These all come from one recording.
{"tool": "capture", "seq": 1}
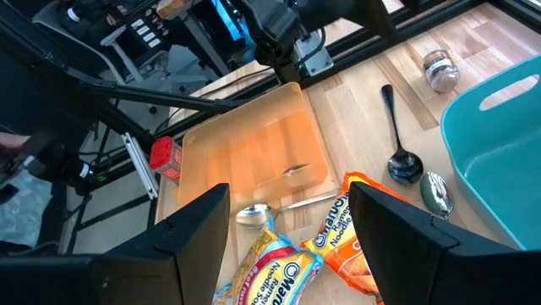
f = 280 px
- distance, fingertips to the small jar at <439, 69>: 408 mm
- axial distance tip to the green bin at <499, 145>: 224 mm
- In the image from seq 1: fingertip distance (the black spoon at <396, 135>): 362 mm
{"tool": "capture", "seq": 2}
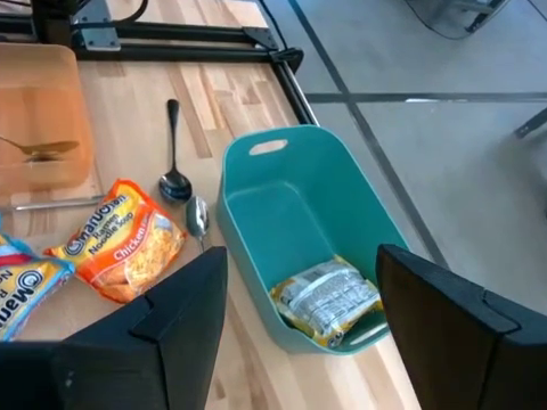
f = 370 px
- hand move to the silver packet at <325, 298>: 48 mm to the right, then 206 mm down, then 275 mm forward
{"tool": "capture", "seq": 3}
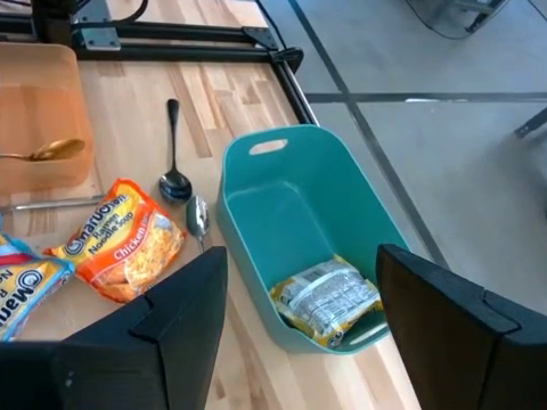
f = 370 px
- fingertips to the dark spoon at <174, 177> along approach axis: 399 mm
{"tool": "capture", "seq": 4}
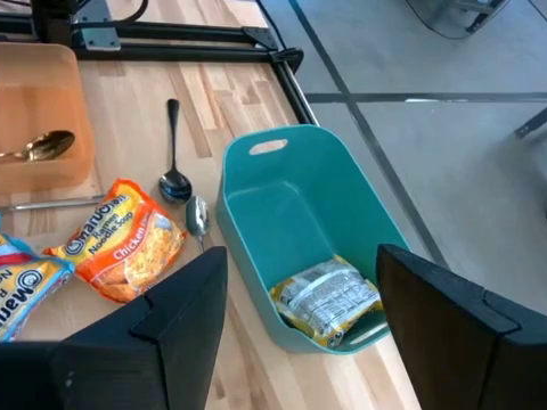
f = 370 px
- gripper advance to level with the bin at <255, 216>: 404 mm
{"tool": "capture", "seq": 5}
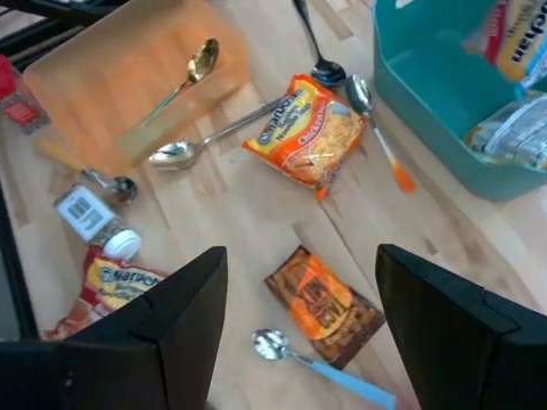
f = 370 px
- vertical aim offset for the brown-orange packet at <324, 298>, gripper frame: 183 mm down
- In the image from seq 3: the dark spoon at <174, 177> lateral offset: 150 mm to the left
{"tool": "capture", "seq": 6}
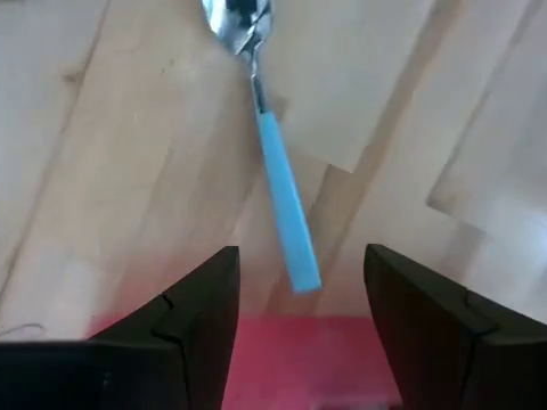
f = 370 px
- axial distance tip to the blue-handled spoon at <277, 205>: 73 mm
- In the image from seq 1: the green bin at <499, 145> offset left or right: 274 mm to the right
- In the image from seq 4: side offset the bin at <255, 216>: 39 mm to the left
